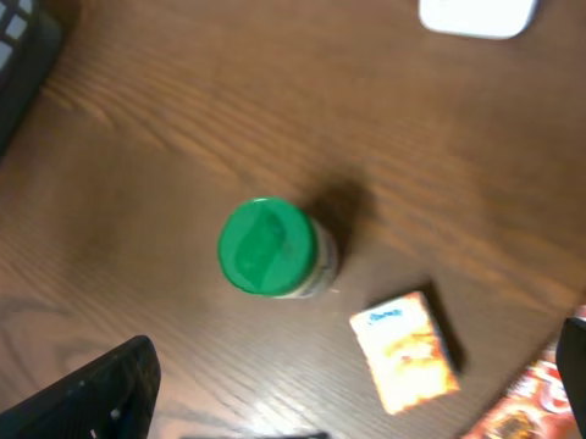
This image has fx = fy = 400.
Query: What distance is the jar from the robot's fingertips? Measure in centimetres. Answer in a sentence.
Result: The fingertips are 16.8 cm from the jar.
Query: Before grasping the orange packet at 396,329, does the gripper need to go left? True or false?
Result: false
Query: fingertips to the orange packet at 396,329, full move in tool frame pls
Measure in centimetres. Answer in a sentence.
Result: It's 3.3 cm to the right, 11.7 cm down and 15.1 cm forward in the gripper's frame.
